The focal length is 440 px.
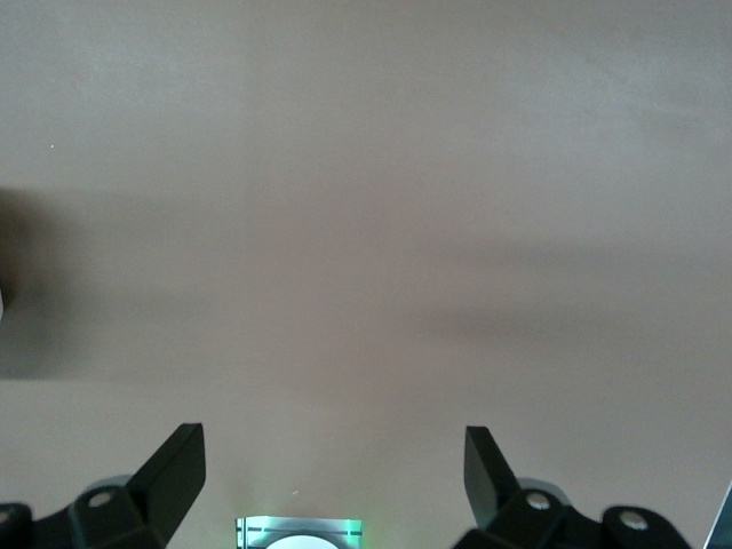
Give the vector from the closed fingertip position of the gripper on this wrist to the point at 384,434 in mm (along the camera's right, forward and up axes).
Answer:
(34, 478, -169)

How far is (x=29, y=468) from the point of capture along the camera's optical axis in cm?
63.6

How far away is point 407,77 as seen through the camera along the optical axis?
0.498 meters

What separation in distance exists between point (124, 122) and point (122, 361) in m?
0.309

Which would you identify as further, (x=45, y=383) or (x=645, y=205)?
(x=45, y=383)

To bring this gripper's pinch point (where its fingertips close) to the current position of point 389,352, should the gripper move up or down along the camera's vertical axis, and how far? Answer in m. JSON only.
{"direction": "down", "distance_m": 0.044}

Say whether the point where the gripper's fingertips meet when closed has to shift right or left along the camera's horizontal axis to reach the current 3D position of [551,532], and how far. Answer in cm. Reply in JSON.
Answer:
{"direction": "right", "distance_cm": 5.1}

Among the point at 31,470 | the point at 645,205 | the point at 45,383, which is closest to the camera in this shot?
the point at 645,205

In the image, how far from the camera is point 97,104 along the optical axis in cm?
49.5

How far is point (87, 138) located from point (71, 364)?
0.299 m

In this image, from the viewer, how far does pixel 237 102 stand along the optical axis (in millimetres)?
500

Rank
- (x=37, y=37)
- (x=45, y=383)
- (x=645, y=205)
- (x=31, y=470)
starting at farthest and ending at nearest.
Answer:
(x=31, y=470) > (x=45, y=383) > (x=645, y=205) > (x=37, y=37)

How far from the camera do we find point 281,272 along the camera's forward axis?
1.845 feet

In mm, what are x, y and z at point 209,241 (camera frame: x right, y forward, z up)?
(-197, 547, 43)

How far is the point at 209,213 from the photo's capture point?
1.759ft

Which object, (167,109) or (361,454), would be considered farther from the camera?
(361,454)

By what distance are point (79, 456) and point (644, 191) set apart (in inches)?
33.51

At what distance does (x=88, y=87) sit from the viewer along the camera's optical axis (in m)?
0.489

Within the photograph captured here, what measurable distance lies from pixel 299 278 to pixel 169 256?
16.3 cm

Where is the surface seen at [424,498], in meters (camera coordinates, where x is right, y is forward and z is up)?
(0.086, 0.679, -0.342)

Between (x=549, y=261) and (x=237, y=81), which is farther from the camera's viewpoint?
(x=549, y=261)

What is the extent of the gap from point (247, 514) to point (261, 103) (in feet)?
1.946

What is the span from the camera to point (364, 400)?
62.3 cm

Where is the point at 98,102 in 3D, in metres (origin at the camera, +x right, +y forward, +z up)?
(-0.304, 0.494, 0.196)

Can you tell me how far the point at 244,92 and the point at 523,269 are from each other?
0.401 m

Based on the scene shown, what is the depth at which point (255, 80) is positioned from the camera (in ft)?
1.618

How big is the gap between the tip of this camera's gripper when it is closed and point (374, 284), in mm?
411
